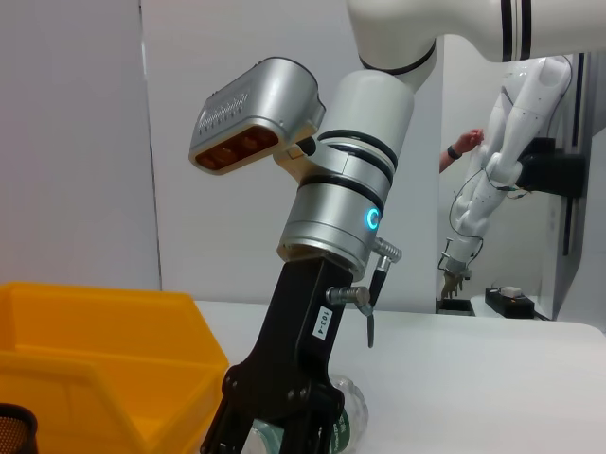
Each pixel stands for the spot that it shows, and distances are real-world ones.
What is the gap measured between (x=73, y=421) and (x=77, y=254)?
0.983ft

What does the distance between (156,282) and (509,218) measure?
198.0cm

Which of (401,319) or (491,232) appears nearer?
(401,319)

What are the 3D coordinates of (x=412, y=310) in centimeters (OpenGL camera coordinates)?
(16.0, -11.2, -80.1)

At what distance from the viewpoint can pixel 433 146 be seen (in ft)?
2.46

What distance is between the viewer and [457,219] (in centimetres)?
197.2

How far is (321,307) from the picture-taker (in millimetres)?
338

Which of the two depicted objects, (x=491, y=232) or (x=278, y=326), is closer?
(x=278, y=326)

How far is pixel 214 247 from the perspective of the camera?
83.3 cm

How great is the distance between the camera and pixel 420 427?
51.0 cm

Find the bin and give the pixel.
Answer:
[94, 359]

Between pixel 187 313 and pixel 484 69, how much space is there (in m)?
2.22

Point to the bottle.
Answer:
(343,416)

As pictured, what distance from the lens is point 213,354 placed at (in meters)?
0.50

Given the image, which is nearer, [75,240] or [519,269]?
[75,240]

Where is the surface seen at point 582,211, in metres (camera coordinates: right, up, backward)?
(0.920, 0.059, -1.876)

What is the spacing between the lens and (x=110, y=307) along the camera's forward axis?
20.44 inches

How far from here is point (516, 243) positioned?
2493 millimetres

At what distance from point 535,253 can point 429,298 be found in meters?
1.88
